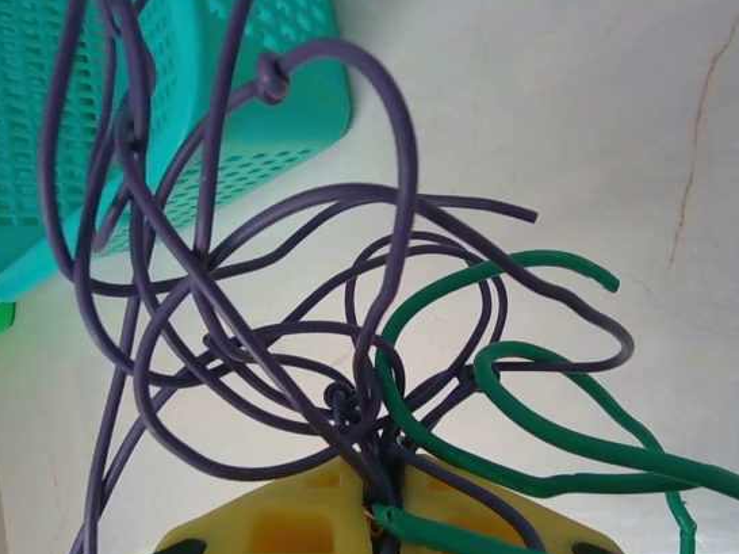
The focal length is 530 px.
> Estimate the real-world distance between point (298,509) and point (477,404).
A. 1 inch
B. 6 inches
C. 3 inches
B. 6 inches
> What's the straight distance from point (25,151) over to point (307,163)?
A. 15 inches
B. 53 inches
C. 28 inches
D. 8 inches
D. 8 inches
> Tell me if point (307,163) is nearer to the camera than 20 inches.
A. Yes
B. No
A. Yes
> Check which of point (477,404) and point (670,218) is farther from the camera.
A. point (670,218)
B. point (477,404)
B. point (477,404)
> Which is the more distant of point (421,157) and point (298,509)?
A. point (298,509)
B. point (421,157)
B. point (421,157)
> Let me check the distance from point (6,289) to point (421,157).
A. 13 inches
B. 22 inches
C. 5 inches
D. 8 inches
D. 8 inches
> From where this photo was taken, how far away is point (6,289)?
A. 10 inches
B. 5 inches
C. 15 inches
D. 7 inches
A. 10 inches
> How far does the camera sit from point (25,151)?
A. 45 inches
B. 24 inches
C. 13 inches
C. 13 inches
